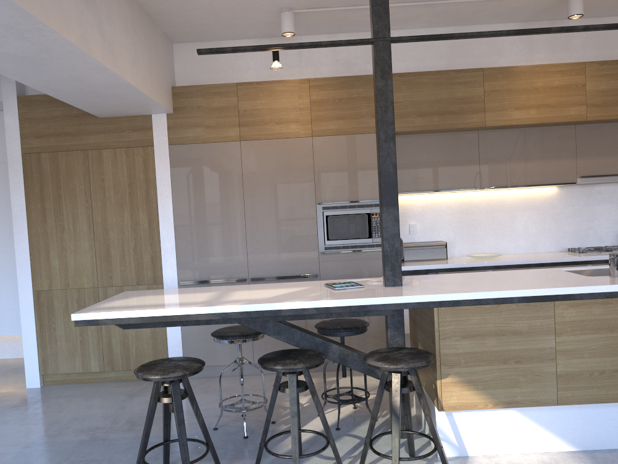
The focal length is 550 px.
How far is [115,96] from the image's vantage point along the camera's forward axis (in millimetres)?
3828

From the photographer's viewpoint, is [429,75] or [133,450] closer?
[133,450]

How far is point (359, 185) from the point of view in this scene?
4.57 metres

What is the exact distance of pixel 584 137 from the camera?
474cm

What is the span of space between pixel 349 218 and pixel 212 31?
1882mm

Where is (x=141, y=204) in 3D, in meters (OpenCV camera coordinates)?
(-1.41, -0.23, 4.59)

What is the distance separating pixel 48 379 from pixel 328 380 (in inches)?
95.8

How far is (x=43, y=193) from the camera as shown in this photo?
460cm

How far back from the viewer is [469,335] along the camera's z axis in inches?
112

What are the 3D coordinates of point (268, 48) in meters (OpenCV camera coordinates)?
(-0.23, -1.05, 3.15)

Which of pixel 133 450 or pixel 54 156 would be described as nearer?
pixel 133 450

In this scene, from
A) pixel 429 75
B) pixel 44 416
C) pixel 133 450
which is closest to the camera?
pixel 133 450

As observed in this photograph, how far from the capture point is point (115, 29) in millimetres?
3284

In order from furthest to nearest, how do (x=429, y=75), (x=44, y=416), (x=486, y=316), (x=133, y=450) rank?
1. (x=429, y=75)
2. (x=44, y=416)
3. (x=133, y=450)
4. (x=486, y=316)

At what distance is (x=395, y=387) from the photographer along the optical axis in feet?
8.75

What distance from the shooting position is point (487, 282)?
3.15 m

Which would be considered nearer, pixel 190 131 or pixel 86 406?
pixel 86 406

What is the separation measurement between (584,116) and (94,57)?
3.79 m

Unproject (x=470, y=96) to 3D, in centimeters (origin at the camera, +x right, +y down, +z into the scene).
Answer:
(133, -112, 454)

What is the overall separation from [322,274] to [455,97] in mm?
1825

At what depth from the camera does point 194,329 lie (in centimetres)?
463

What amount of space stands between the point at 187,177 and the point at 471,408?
2.89m

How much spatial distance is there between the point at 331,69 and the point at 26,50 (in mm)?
2571
